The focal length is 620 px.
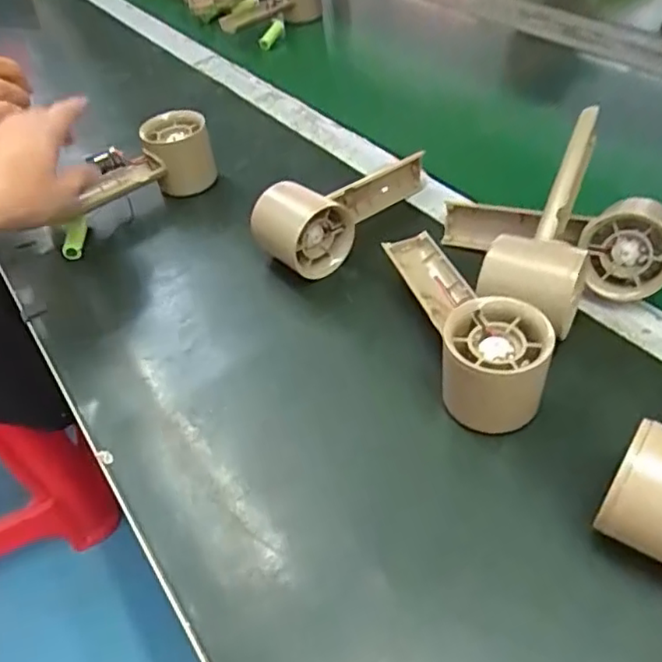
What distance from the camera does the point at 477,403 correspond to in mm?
334

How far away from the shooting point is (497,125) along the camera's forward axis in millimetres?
1294

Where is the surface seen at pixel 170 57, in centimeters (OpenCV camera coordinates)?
(-21.2, -36.2, 81.7)

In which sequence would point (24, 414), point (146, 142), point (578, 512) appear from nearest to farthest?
1. point (578, 512)
2. point (146, 142)
3. point (24, 414)

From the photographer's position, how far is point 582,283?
1.309 ft

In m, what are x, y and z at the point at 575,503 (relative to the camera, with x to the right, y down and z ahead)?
(0.124, 0.088, 0.315)

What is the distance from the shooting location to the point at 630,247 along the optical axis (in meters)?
0.397

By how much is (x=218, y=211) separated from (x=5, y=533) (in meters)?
0.829

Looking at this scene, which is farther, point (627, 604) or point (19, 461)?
point (19, 461)

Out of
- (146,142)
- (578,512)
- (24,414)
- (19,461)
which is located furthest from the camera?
(19,461)

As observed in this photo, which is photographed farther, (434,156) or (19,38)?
(434,156)

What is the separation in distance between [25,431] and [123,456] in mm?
768

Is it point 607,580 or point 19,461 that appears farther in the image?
point 19,461

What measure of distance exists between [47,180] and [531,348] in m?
0.345

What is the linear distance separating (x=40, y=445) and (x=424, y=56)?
98.6cm

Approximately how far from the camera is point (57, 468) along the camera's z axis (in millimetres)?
1051

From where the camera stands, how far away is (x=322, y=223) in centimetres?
44.2

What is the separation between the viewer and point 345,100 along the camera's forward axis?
1.128 metres

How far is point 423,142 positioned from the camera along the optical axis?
133.8 centimetres

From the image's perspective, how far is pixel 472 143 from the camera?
133.1 cm

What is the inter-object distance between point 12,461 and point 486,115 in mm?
1113

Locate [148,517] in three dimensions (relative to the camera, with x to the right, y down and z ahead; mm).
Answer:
(-99, 101, 333)

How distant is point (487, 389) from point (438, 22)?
98.5 cm
